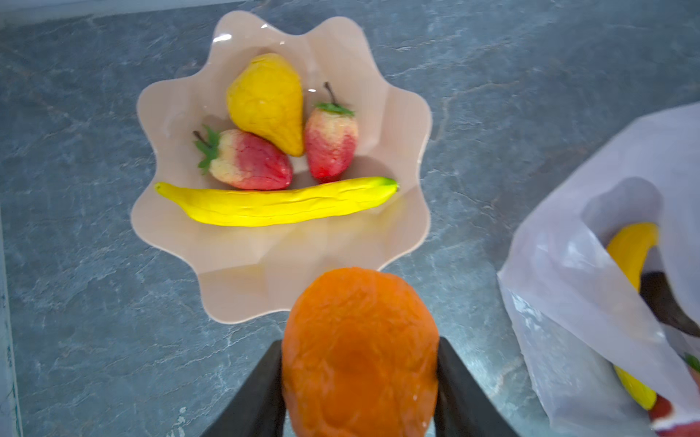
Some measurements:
The horizontal direction the long banana at (212,207) must move in the image to reach the strawberry at (331,123) is right.
To get to the spot where the yellow pear at (263,94) is, the strawberry at (331,123) should go, by the camera's axes, 52 millimetres left, 13 millimetres up and 23 millimetres back.
The yellow pear at (263,94) is the target; the vertical direction the long banana at (212,207) needs to travel in the image is up.
